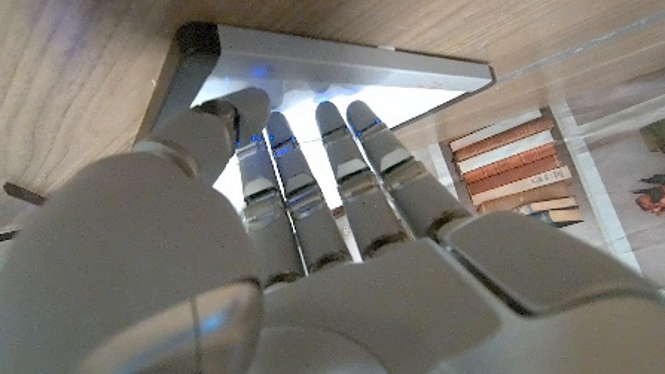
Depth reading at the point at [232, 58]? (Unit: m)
0.116 metres

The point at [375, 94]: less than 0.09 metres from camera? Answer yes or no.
No

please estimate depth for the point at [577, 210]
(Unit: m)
0.494 metres

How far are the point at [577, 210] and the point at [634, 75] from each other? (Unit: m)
0.161 metres

